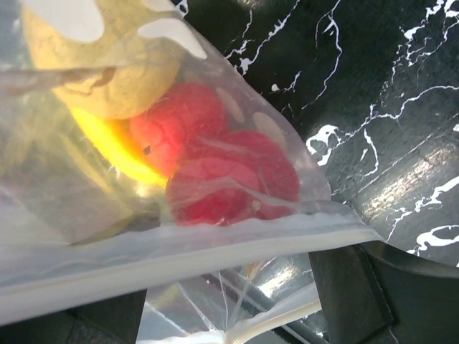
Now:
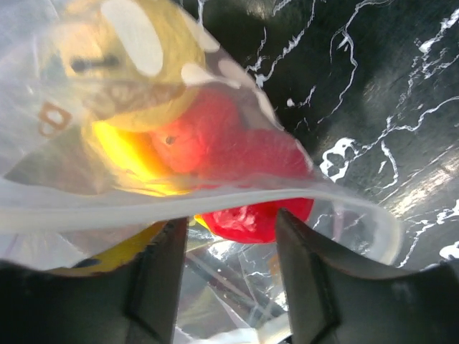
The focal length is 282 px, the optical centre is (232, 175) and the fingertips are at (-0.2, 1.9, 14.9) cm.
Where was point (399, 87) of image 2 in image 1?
[383, 74]
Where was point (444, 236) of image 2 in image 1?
[421, 223]
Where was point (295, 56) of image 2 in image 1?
[280, 39]
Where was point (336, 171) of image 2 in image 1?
[319, 158]
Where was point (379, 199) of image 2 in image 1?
[360, 187]
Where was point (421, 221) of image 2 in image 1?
[400, 209]
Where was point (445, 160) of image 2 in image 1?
[424, 148]
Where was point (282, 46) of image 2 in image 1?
[267, 30]
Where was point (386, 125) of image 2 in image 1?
[369, 113]
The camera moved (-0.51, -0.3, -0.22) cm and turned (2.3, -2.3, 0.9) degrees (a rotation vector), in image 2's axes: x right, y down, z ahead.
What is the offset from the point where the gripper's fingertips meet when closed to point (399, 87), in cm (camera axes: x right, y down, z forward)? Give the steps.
Match in image 1: (383, 74)
Lens distortion: small
Corrected for the turn = (383, 74) rotated by (-2.3, 2.3, -0.9) degrees = (394, 82)
Parallax in x = 394 - 399 = -5 px, too small to triangulate
Depth ≈ 20.0 cm
Right of the camera ≈ 12.0 cm
Down from the camera ≈ -6.3 cm
Offset = (right, down, depth) - fingertips = (12.0, -6.3, 20.0) - (-0.2, 1.9, 14.9) = (12.2, -8.2, 5.1) cm
Would closing now pinch that exact spot? no
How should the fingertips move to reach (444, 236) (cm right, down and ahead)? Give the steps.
Match in image 1: (421, 223)
Lens distortion: small
Corrected for the turn = (421, 223) rotated by (-2.3, 2.3, -0.9) degrees = (440, 233)
Parallax in x = 440 - 444 = -4 px, too small to triangulate
Depth ≈ 23.3 cm
Right of the camera ≈ 17.8 cm
Down from the camera ≈ 5.1 cm
Offset = (right, down, depth) - fingertips = (17.8, 5.1, 23.3) - (-0.2, 1.9, 14.9) = (18.0, 3.2, 8.4) cm
Would closing now pinch that exact spot? no
